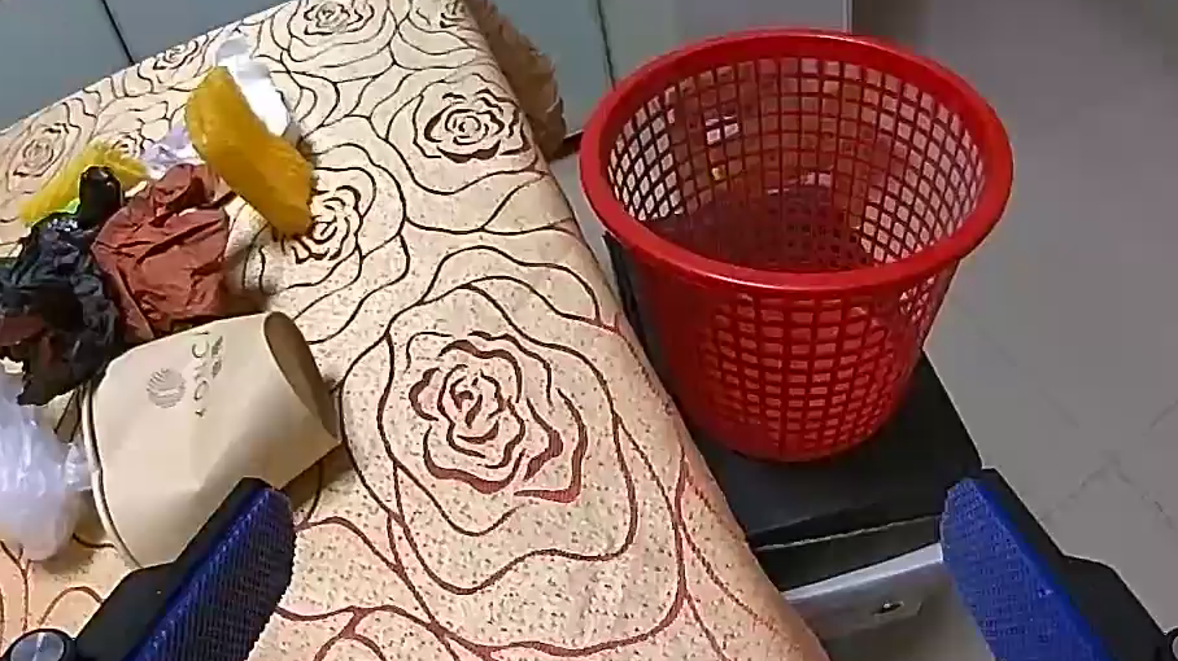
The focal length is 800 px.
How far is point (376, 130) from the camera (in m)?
0.420
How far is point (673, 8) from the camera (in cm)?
109.4
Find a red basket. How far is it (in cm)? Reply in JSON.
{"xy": [792, 193], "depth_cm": 49.9}
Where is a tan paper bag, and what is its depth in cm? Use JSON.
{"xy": [201, 410], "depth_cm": 24.0}
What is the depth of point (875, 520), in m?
0.435
